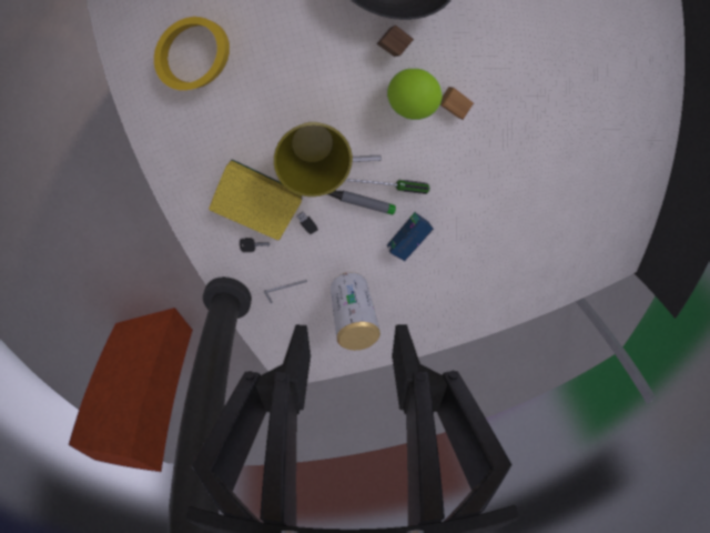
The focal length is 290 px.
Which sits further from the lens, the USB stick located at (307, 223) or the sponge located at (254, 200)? USB stick
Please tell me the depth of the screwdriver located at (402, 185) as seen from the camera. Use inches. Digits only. 15.7
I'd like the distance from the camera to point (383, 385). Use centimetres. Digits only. 254.5
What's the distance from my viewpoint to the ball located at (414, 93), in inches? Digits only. 11.0
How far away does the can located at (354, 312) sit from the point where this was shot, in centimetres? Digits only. 42.1
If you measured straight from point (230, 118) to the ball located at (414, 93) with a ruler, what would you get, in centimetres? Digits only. 23.0
